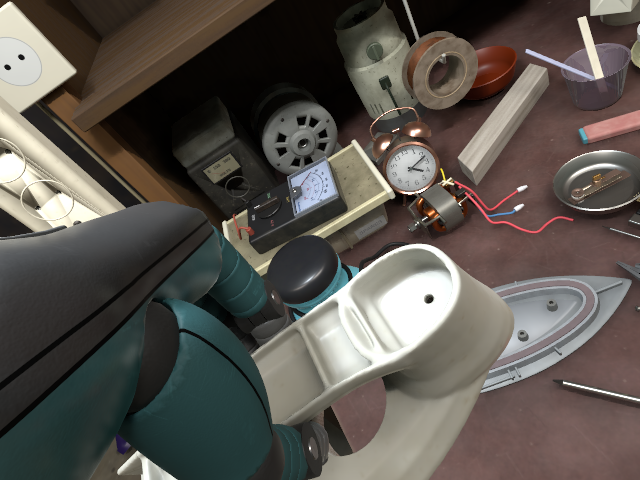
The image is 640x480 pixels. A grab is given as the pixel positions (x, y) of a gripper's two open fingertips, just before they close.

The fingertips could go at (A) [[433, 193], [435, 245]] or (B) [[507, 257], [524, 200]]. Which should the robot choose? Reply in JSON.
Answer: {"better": "A", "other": "slips"}

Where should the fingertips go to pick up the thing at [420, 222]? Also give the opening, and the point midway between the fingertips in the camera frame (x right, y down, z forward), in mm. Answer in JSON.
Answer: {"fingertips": [[429, 241], [452, 190]], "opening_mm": 85, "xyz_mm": [154, -32, 560]}

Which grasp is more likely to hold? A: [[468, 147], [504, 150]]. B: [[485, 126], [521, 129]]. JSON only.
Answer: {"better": "B", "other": "off_balance"}

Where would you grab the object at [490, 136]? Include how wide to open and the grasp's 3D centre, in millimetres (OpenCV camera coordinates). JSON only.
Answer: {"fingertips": [[479, 126], [531, 127]], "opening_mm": 73, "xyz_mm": [259, -159, 622]}

